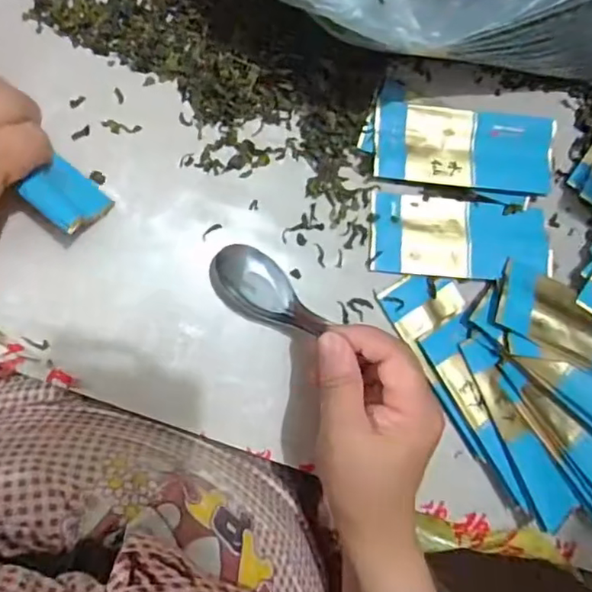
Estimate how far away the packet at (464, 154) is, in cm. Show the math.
Edge pixels: (374, 139), (551, 158)
Actual size ≈ 12.3 cm
Size in pixels = √((551 − 374)² + (158 − 139)²) = 178 px
Focal length ≈ 570 px
Depth = focal length × actual size ÷ size in pixels = 570 × 12.3 ÷ 178 = 39.4 cm
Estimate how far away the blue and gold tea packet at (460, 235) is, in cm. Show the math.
Edge pixels: (371, 231), (549, 244)
Actual size ≈ 12.2 cm
Size in pixels = √((549 − 371)² + (244 − 231)²) = 178 px
Depth = focal length × actual size ÷ size in pixels = 570 × 12.2 ÷ 178 = 39.1 cm
